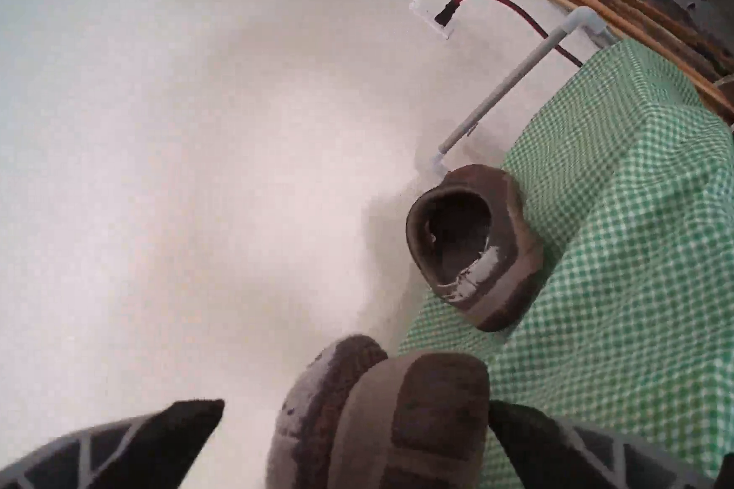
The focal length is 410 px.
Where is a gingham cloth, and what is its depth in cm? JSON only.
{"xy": [662, 330], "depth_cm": 17.9}
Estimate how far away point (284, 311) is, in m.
0.438
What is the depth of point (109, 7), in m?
0.483
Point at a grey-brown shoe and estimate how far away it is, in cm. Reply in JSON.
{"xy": [453, 243], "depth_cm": 36.2}
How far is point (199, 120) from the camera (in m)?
0.480
